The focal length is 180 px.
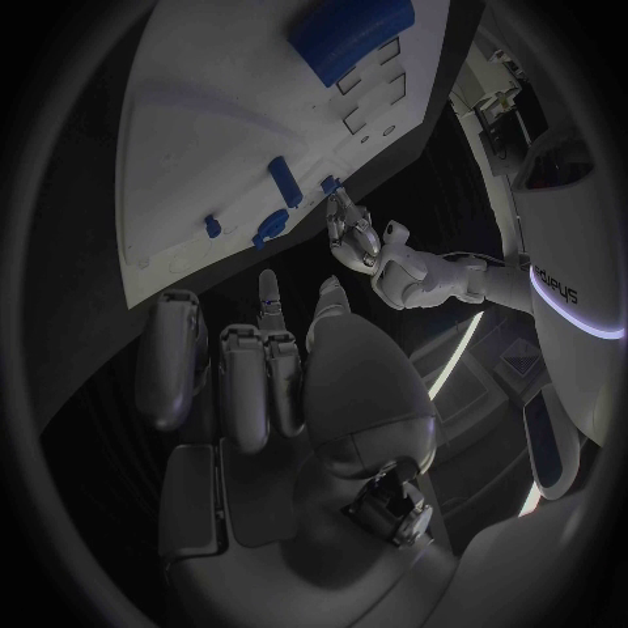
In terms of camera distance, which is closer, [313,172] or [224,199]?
[224,199]

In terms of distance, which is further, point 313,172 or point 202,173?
point 313,172

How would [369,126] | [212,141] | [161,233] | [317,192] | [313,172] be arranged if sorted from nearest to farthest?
[212,141]
[161,233]
[369,126]
[313,172]
[317,192]

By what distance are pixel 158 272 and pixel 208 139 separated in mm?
175

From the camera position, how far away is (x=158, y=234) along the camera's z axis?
11.2 centimetres

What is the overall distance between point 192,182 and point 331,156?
21.4 centimetres

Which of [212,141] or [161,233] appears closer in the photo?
[212,141]

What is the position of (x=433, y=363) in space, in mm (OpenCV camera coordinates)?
(1947, 621, 2293)

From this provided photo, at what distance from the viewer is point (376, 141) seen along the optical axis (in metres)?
0.245

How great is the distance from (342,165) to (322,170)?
5.2 cm

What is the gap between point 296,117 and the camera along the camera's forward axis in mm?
124

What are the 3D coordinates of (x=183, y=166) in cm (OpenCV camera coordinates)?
(-8.1, -7.6, 8.2)

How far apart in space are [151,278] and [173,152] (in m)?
0.169

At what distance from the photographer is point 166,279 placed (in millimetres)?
211

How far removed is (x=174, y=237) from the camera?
133mm

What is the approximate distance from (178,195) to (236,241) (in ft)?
0.695

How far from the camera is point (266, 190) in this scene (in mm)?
193

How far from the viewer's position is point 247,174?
139 mm

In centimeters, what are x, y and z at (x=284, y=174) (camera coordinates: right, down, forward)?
(-2.3, -10.6, 14.8)

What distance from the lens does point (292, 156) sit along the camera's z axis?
0.157m

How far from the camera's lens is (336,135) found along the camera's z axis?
0.602 ft

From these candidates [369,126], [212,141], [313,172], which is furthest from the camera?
[313,172]

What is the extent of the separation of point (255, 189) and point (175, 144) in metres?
0.114
